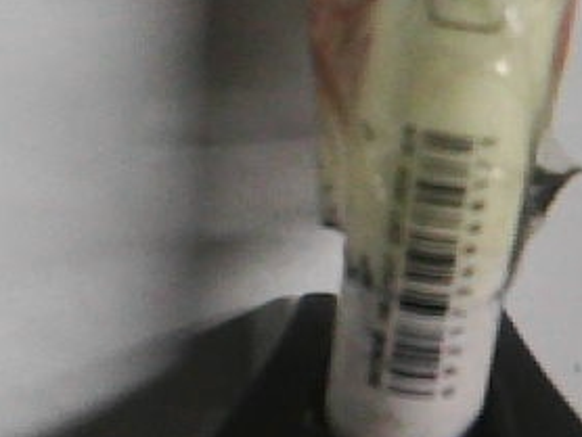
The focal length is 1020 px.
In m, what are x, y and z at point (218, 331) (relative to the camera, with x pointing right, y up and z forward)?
(-0.009, -0.014, 0.131)

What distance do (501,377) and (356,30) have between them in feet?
0.112

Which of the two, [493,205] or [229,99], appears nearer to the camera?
[493,205]

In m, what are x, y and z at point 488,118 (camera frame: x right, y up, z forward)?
(0.014, 0.007, 0.074)

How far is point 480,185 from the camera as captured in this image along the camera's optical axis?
7.7 centimetres

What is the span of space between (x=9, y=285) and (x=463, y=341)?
53 mm

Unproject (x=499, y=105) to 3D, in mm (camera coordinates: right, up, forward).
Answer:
(15, 8, 74)

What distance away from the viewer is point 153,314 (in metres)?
0.125

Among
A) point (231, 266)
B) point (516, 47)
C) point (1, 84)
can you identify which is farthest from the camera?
point (231, 266)

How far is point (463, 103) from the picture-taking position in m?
0.074

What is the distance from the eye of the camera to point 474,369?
0.086 meters

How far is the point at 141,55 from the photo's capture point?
0.111 metres

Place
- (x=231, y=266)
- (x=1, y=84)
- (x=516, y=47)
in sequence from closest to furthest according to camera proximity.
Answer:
(x=516, y=47) → (x=1, y=84) → (x=231, y=266)

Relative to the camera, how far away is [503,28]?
7.1 cm

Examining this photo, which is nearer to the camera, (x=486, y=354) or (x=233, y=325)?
(x=486, y=354)

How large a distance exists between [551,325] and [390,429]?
0.083m

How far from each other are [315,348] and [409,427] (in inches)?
0.58

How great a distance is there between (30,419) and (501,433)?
0.059 metres

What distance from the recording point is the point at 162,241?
0.122m

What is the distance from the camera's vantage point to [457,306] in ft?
0.268

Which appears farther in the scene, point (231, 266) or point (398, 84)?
point (231, 266)

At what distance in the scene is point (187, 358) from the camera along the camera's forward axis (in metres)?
0.130

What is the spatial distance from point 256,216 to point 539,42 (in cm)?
6.0
